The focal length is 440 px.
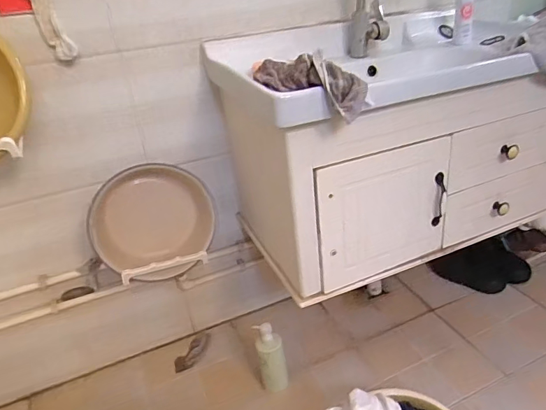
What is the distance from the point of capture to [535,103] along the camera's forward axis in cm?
97.8

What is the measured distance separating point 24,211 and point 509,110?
1.176m

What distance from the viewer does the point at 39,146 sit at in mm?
1062

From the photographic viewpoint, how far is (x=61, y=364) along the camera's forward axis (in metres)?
1.378

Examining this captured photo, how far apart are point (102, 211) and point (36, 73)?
32.9 cm

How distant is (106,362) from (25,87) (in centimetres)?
88.2

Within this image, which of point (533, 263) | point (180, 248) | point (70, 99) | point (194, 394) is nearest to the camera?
point (70, 99)

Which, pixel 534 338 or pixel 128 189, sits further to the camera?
pixel 534 338

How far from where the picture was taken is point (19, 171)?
42.00 inches

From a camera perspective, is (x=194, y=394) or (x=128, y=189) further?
(x=194, y=394)

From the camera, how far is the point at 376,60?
46.75 inches

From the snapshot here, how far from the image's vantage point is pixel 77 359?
4.556 feet

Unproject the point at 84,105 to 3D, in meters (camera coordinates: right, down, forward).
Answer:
(-0.432, -0.229, 1.059)

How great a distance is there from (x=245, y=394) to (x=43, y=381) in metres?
0.615

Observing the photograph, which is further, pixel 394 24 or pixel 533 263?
pixel 533 263

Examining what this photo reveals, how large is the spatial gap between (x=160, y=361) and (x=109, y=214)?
22.02 inches

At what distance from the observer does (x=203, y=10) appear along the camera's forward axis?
1.111 m

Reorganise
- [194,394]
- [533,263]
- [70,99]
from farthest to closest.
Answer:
[533,263] → [194,394] → [70,99]

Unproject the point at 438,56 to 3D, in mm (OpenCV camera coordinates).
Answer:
(457, -410, 1183)

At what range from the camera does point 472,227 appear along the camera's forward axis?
1.085 m

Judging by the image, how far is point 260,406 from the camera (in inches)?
46.67

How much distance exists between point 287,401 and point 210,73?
87.2cm

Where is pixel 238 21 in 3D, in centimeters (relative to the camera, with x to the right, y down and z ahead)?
(-8.7, -47.7, 115.8)
